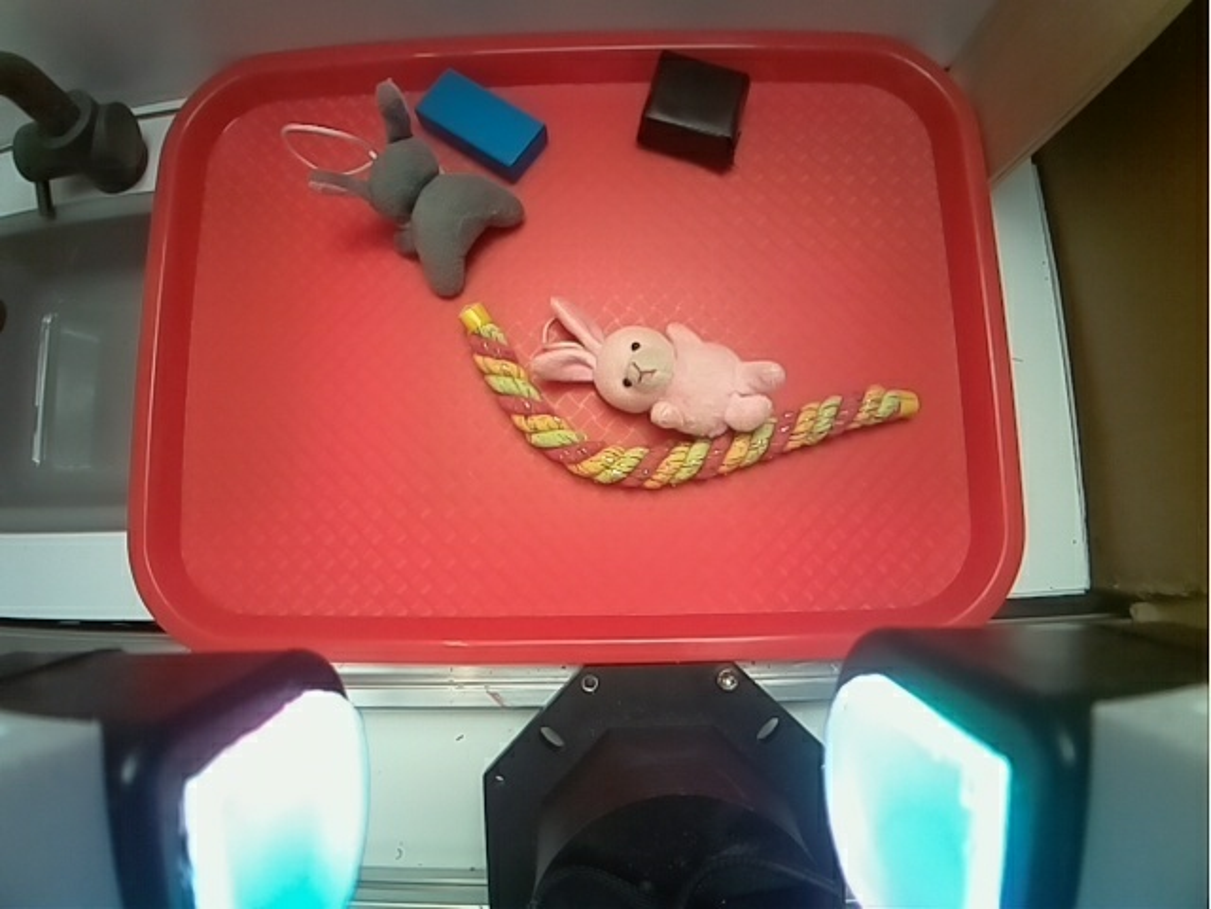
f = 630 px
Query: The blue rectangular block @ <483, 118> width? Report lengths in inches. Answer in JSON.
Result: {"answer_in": 1.4}
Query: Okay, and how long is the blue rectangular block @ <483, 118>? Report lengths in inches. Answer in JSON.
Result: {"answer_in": 2.7}
